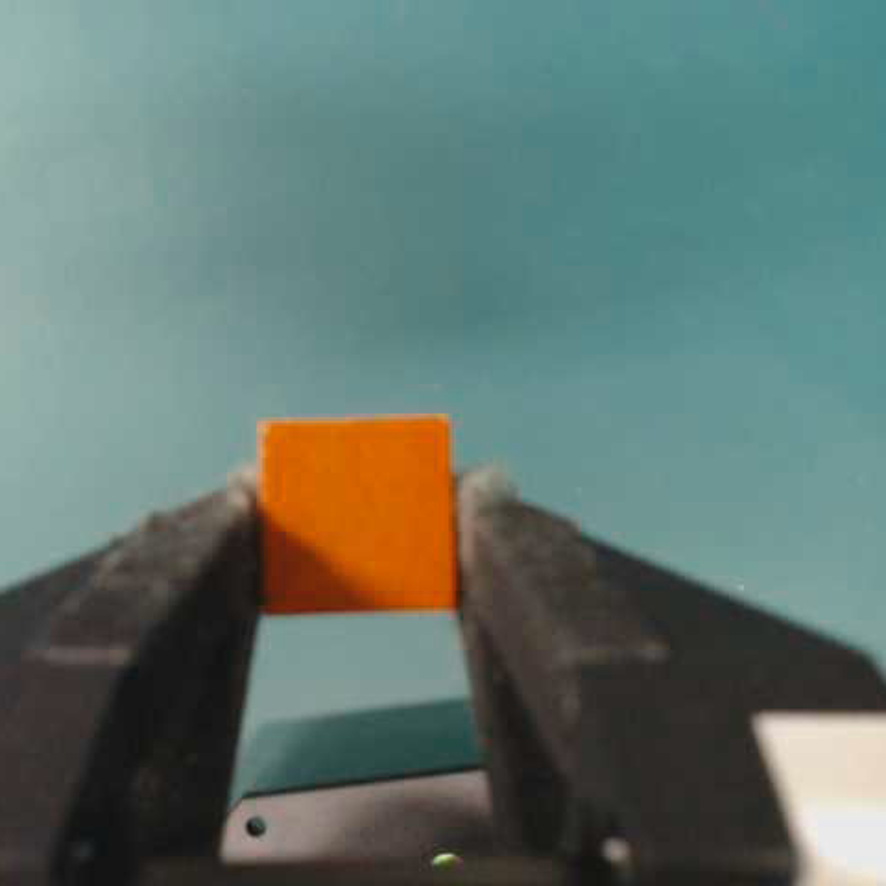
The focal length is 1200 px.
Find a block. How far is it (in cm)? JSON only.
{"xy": [359, 515], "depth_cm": 14.7}
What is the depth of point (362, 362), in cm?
32.3
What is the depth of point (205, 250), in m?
0.329
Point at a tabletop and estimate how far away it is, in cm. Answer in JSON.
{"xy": [670, 222], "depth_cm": 32.1}
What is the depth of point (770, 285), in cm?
31.8
